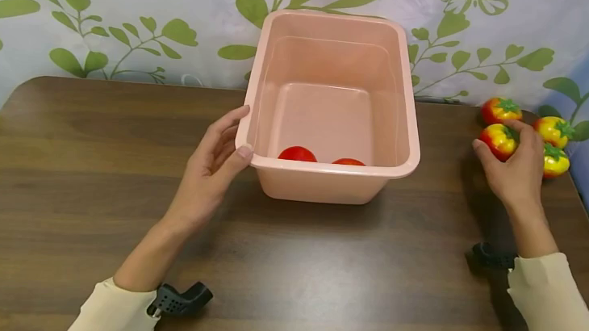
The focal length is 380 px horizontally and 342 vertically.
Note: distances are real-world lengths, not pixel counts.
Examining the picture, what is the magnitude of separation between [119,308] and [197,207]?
12.9 cm

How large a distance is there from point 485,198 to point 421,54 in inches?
11.69

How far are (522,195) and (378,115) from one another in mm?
289

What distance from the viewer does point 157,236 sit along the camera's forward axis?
0.442 meters

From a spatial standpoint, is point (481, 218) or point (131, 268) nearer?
point (131, 268)

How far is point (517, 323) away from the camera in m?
0.533

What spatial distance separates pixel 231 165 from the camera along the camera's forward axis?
0.440 m

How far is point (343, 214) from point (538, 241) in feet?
0.895

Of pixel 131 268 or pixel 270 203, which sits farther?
pixel 270 203

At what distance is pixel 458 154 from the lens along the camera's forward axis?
67.2cm

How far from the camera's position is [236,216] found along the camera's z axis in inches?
23.96

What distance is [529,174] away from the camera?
0.517 meters

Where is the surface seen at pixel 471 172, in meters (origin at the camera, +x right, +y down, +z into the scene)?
(0.312, 0.015, 0.650)

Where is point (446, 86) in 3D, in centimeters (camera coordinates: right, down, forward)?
(29.9, -17.1, 70.6)

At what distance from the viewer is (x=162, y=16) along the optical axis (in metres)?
0.571

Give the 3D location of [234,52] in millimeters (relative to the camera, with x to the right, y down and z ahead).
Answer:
(-106, -220, 659)

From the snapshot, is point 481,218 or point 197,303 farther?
point 481,218

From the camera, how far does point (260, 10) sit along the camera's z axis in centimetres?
58.7

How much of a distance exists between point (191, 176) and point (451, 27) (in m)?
0.478

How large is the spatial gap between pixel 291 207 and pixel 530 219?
34.1 centimetres

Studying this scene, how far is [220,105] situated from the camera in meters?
0.746
